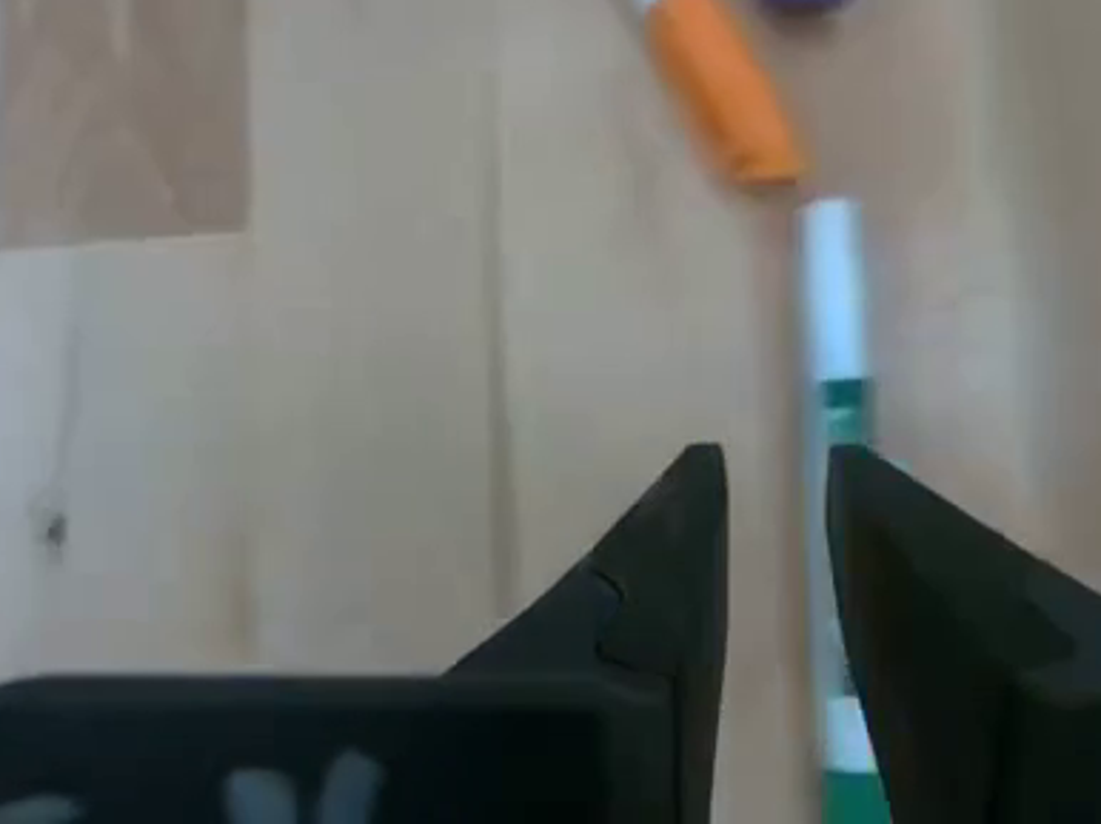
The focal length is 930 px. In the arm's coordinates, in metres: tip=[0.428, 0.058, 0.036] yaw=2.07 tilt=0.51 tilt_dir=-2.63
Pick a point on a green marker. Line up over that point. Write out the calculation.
Green marker: at (840, 420)
Going straight down, the gripper lands at: (751, 467)
Offset right in the picture ≈ 0.013 m
Offset up in the picture ≈ 0.008 m
Picture right, in the arm's axes = (cos(yaw), sin(yaw)) = (cos(2.07), sin(2.07)) = (-0.479, 0.878)
Picture up, in the arm's axes = (-sin(yaw), cos(yaw)) = (-0.878, -0.479)
Move = offset right * picture right + offset up * picture up = 0.013 * (-0.479, 0.878) + 0.008 * (-0.878, -0.479) = (-0.013, 0.008) m
Target = tip + move = (0.428, 0.058) + (-0.013, 0.008) = (0.415, 0.066) m
Length of the move = sqrt((-0.013)^2 + 0.008^2) = 0.015 m
Lined up before moving (within 0.02 m)? 0.015 < 0.02, so yes
